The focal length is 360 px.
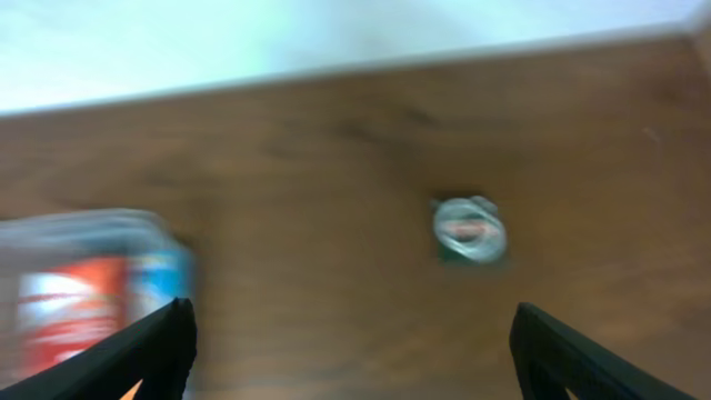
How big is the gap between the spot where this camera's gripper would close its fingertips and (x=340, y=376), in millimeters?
281

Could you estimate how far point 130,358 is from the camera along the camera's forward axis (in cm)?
7.2

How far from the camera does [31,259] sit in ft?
1.06

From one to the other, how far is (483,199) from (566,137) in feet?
0.44

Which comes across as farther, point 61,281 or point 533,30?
point 533,30

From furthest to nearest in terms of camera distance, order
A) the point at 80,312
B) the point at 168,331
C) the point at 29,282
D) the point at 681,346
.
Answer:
1. the point at 681,346
2. the point at 29,282
3. the point at 80,312
4. the point at 168,331

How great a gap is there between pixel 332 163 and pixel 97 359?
13.83 inches

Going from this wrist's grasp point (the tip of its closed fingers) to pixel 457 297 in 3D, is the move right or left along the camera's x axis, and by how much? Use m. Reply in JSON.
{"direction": "right", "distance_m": 0.107}

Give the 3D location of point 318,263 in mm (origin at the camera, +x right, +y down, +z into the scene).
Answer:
(-35, 68, 374)

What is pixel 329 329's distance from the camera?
1.163ft

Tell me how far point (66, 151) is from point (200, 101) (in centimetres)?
15.9

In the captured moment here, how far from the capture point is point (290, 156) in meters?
0.41

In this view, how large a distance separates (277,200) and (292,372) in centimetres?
17.4

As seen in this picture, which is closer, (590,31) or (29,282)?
(29,282)

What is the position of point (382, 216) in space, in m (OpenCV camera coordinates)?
(0.033, 0.019, 0.391)

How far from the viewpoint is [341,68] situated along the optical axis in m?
0.43

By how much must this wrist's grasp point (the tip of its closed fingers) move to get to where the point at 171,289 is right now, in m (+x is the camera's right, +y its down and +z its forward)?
(-0.162, 0.047, 0.226)

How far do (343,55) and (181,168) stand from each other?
221 millimetres

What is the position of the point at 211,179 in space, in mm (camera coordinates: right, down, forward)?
(-156, -21, 400)

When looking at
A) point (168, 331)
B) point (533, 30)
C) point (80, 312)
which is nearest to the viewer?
point (168, 331)

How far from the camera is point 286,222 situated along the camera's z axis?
0.39m

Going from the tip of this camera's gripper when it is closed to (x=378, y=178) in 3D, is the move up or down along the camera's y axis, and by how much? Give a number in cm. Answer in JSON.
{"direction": "up", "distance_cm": 5.7}

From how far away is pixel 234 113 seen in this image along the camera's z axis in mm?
426

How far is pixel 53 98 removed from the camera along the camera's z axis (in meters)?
0.40

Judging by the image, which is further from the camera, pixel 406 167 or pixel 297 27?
pixel 406 167

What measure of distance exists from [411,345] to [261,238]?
0.19 m

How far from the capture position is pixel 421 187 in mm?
402
